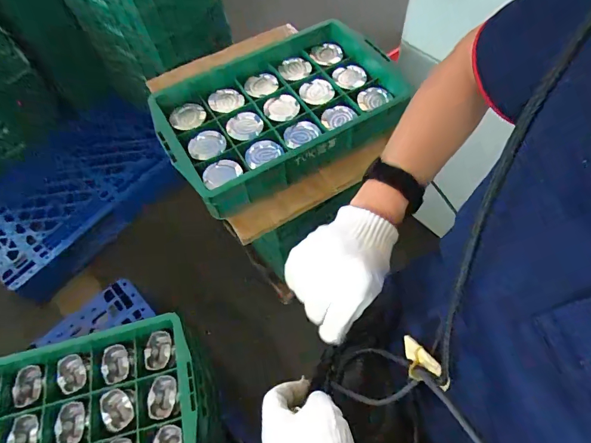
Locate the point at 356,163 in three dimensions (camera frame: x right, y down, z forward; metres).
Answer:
(0.130, -0.123, 0.800)

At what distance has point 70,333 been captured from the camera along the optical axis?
1.163 meters

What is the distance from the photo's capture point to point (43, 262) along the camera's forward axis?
1.310 m

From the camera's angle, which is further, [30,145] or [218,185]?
[30,145]

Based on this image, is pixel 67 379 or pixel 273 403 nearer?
pixel 273 403

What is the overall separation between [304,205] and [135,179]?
906 millimetres

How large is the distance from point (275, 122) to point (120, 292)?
804 millimetres

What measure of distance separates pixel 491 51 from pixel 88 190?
1.444 m

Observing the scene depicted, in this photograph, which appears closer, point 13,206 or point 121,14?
point 121,14

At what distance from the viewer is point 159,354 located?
856mm

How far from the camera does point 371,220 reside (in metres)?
0.382

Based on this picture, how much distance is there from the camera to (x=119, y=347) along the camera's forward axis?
85.8 cm

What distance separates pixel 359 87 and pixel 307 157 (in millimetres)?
246

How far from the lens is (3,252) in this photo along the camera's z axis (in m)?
1.331

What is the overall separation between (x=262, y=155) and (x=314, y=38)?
332 mm

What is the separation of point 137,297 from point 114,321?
99 mm

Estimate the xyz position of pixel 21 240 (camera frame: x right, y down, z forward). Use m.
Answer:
(-0.948, 0.064, 1.346)

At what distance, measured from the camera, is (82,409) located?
31.90 inches

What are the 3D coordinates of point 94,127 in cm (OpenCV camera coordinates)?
(-72.4, -33.9, 138.4)

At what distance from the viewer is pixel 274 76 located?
0.859m

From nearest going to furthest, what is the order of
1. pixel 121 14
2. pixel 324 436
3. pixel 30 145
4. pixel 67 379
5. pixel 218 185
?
pixel 324 436
pixel 218 185
pixel 67 379
pixel 121 14
pixel 30 145

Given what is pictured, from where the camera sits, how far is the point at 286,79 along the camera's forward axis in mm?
860

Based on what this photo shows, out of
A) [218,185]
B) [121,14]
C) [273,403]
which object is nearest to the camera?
[273,403]
